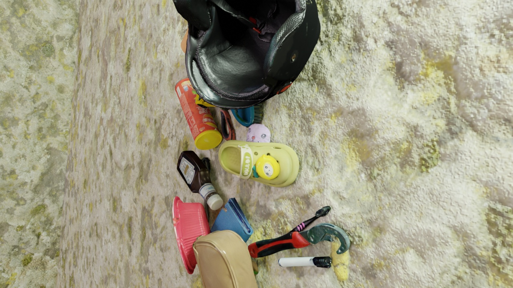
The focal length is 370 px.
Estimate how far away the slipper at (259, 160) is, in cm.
74.6
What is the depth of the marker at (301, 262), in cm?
69.1
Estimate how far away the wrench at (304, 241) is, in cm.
71.2
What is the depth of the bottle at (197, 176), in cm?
96.3
